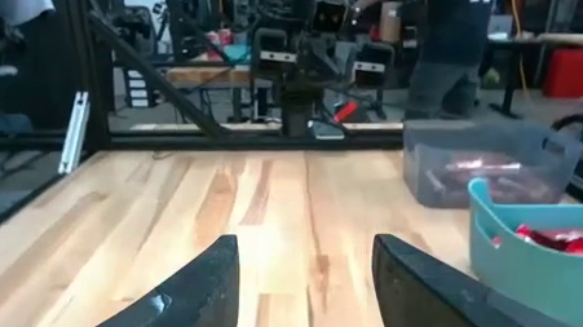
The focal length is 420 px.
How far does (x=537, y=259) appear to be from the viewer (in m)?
0.297

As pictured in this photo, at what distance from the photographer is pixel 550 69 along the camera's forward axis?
14.394 ft

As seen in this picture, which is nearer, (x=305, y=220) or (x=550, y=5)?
(x=305, y=220)

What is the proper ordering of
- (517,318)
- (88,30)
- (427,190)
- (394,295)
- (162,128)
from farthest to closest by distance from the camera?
1. (162,128)
2. (88,30)
3. (427,190)
4. (394,295)
5. (517,318)

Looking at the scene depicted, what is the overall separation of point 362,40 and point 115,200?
0.398 metres

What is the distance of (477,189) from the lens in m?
0.408

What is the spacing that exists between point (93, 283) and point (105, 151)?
431 mm

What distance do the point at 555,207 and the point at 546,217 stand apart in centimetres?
1.3

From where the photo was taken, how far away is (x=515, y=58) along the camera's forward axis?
4.170 meters

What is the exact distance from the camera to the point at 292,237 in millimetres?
467

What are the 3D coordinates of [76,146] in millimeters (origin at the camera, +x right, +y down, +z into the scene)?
(-352, -27, 677)

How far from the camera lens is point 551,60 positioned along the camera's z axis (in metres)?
4.364

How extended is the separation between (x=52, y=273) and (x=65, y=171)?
304 mm

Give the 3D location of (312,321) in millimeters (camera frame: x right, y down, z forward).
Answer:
(17, 129, 336)

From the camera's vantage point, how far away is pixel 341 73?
0.523 m

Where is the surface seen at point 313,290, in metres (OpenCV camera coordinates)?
(0.020, 0.115, 0.376)

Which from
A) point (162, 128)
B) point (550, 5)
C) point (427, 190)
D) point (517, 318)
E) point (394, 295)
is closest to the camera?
point (517, 318)

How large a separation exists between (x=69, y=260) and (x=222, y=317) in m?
0.405

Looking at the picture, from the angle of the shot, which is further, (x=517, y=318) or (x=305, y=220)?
(x=305, y=220)

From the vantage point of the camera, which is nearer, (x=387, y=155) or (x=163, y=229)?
(x=163, y=229)

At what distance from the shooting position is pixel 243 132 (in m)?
0.790

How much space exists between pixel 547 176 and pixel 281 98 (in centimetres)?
40.2

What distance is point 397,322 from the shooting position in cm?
9.0
